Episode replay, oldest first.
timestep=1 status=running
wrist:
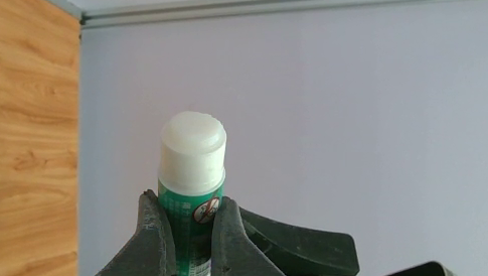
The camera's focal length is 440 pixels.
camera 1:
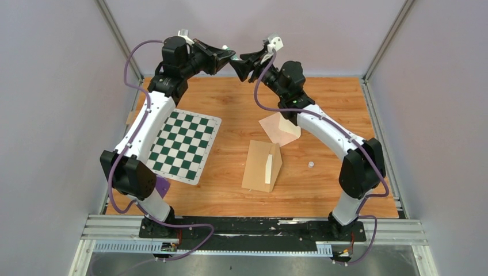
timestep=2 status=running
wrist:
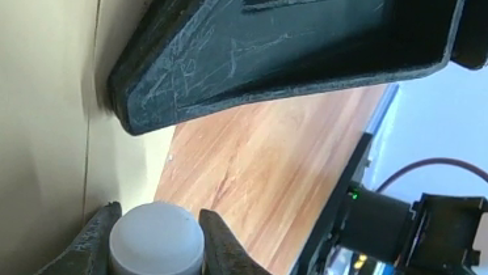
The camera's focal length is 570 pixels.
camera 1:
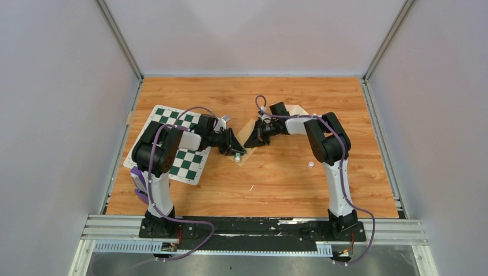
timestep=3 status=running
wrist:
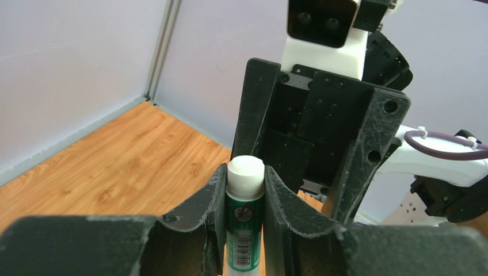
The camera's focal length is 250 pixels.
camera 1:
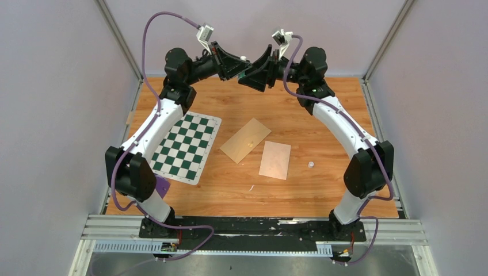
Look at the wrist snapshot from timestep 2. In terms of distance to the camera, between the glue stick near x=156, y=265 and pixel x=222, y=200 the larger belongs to pixel x=222, y=200.
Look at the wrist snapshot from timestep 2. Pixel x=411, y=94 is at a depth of 83.7 cm.
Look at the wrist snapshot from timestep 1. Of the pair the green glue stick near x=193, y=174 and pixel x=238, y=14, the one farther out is pixel x=238, y=14.
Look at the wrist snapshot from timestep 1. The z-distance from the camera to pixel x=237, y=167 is 83.4 cm.
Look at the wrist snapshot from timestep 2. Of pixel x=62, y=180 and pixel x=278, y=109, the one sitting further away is pixel x=278, y=109.
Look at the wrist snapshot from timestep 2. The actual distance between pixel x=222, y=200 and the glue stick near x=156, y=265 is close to 14.1 cm.
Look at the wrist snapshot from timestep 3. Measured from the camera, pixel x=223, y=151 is 82.2 cm away.
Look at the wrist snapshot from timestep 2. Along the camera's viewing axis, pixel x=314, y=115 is 36.0 cm out.
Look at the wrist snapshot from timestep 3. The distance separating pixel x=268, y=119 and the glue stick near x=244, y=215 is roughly 8.6 cm.
